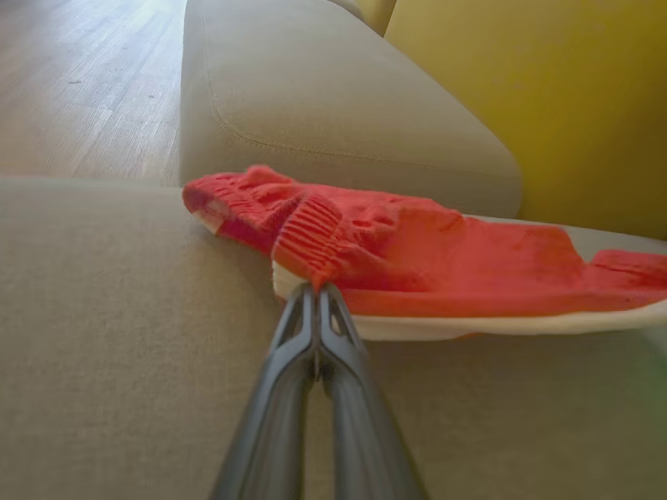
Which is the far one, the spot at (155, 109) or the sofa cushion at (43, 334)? spot at (155, 109)
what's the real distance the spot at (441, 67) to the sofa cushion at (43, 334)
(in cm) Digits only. 107.0
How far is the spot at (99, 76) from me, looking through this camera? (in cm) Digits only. 109.9
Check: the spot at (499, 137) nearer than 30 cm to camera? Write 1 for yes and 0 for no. 0
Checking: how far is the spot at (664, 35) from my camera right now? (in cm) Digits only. 48.3
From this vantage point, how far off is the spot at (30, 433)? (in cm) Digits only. 11.0
